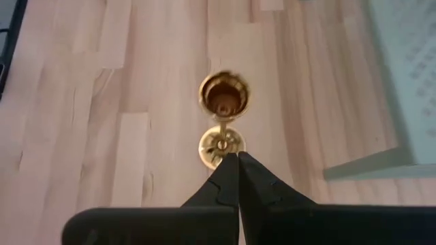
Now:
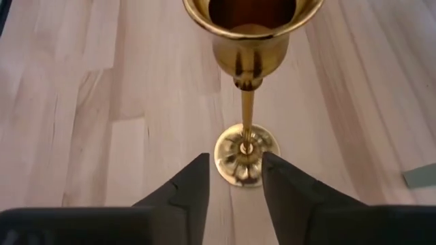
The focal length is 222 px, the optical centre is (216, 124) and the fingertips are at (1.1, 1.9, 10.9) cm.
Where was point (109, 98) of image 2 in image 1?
[119, 93]
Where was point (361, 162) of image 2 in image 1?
[299, 160]
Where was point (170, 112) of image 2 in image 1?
[168, 110]
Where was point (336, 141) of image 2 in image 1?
[285, 144]
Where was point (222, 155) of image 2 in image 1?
[205, 146]
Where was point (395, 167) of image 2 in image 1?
[320, 165]
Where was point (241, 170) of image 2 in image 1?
[217, 159]
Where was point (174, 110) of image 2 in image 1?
[172, 109]
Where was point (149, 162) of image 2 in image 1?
[150, 148]
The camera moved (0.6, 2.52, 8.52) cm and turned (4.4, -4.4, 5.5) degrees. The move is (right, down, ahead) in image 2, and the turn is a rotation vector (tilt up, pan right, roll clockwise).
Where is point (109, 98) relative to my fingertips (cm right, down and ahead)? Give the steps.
Same point in image 1: (119, 93)
Lens distortion: small
Corrected for the turn = (119, 93) rotated by (-4.4, 4.4, -5.5) degrees = (138, 119)
Disparity in x = 138 − 109 = 29 px
Pixels from centre = 138 − 216 = -78 px
Depth = (focal length × move right − pixels from centre × move ahead) / disparity = (222 × 0.6 − (-78) × 8.52) / 29 = (133.2 − (-664.56)) / 29 = 797.76 / 29 = 27.5 cm
Right of the camera = (x − centre x) × depth / focal length = (109 − 216) × 27.5 / 222 = -13.3 cm
Down from the camera = (y − centre y) × depth / focal length = (98 − 124) × 27.5 / 222 = -3.2 cm
From the fingertips = (right, down, depth) − fingertips = (-13.3, -3.2, 27.5) − (1.1, 1.9, 10.9) = (-14.4, -5.1, 16.6) cm
Is that point where the fingertips would close? no
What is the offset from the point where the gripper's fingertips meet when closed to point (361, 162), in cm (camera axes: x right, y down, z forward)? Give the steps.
Same point in image 1: (299, 160)
Lens distortion: small
Corrected for the turn = (299, 160) rotated by (-4.4, 4.4, -5.5) degrees = (325, 170)
Disparity in x = 325 − 361 = -36 px
Pixels from centre = 325 − 216 = 109 px
Depth = (focal length × move right − pixels from centre × move ahead) / disparity = (222 × 0.6 − 109 × 8.52) / (-36) = (133.2 − 928.68) / (-36) = -795.48 / (-36) = 22.1 cm
Right of the camera ≈ 14.6 cm
Down from the camera ≈ 3.8 cm
From the fingertips = (right, down, depth) − fingertips = (14.6, 3.8, 22.1) − (1.1, 1.9, 10.9) = (13.5, 1.9, 11.2) cm
Is that point where the fingertips would close? no
